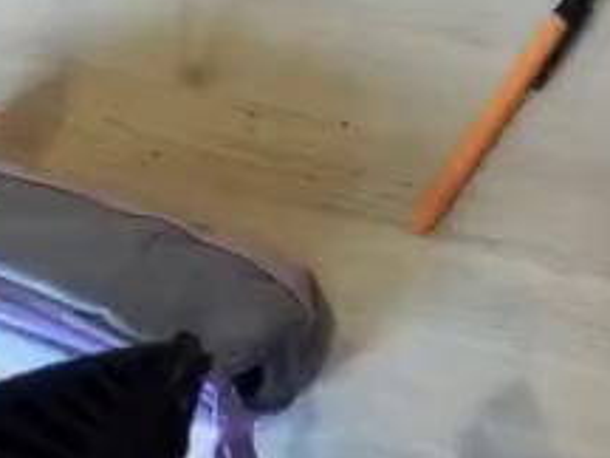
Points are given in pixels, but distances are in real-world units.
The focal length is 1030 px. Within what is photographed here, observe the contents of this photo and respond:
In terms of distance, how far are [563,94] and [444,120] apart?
0.054 metres

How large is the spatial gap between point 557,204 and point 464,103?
0.209 ft

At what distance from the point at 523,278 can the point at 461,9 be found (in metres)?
0.128

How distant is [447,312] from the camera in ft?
1.488

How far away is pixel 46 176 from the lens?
0.486m

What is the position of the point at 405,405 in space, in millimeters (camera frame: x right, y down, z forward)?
(45, 78, 452)

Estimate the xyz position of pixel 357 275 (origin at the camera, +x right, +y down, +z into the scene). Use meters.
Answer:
(0.024, 0.021, 0.469)

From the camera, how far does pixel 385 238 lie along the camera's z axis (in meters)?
0.467

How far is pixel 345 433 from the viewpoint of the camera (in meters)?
0.458

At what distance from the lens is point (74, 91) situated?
0.527 metres

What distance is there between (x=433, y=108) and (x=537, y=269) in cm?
8.9

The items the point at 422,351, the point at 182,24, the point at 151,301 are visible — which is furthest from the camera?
the point at 182,24

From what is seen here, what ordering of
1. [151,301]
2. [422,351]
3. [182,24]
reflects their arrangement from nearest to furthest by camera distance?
[151,301] → [422,351] → [182,24]

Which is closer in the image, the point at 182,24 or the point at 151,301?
the point at 151,301

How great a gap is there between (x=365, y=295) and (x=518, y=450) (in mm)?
97

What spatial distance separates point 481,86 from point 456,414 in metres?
0.148

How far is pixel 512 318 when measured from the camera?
445mm

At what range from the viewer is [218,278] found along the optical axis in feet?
1.403

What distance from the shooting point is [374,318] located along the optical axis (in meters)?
0.463

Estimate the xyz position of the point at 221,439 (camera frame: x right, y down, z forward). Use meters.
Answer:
(-0.031, 0.081, 0.401)

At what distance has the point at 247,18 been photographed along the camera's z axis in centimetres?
50.7

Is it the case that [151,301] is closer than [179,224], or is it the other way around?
[151,301]
